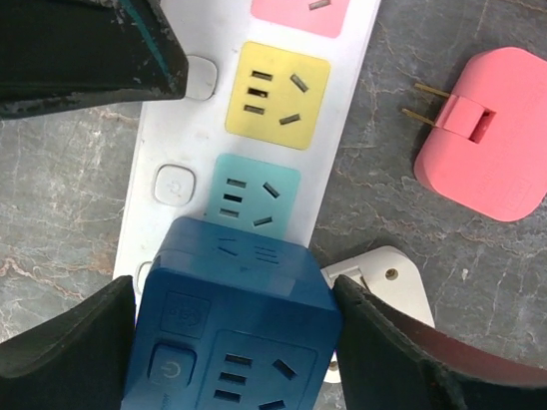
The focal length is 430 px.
> What advance is still needed to bring the fingertips level with the plug at (514, 120)? Tell me briefly.
That'd be 0.069 meters.
> gripper has to go right for the white power strip at (262, 62)?
Yes
> How far must you still advance to be level with the white power strip at (262, 62)? Tell me briefly.
I'd say 0.069 meters.
